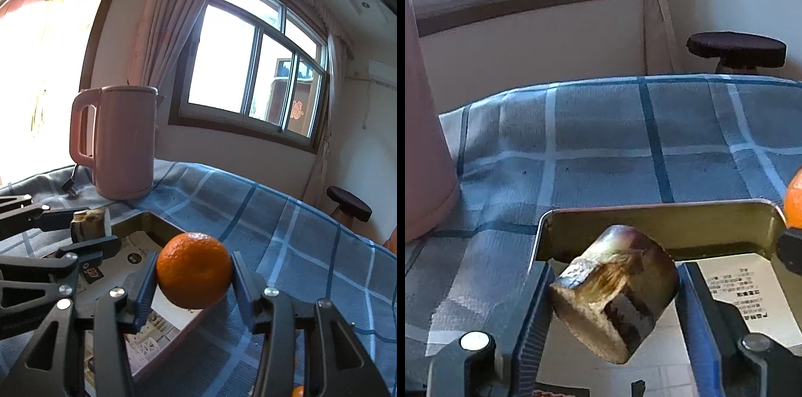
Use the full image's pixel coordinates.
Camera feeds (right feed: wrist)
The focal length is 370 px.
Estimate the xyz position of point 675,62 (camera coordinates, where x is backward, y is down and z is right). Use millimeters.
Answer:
(-2388, -943, 500)

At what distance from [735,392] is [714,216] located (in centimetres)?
16.6

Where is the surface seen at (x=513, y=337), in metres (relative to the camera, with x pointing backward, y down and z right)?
(-0.081, 0.033, -0.021)

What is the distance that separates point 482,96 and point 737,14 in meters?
1.878

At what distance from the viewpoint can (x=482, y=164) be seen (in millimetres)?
356

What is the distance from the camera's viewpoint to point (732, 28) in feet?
7.366

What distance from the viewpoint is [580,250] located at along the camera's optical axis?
0.240 meters

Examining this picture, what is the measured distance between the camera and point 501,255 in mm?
256

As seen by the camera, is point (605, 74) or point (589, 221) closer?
point (589, 221)

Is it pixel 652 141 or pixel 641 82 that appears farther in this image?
pixel 641 82

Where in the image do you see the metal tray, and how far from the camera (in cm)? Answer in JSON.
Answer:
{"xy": [662, 222], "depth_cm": 22.8}

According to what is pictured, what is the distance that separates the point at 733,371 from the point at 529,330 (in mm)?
49

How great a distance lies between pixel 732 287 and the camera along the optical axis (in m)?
0.216

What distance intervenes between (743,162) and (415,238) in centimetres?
30.2

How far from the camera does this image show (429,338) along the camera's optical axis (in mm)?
191

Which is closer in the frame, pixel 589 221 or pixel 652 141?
pixel 589 221

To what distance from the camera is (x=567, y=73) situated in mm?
1680

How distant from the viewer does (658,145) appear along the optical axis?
354mm
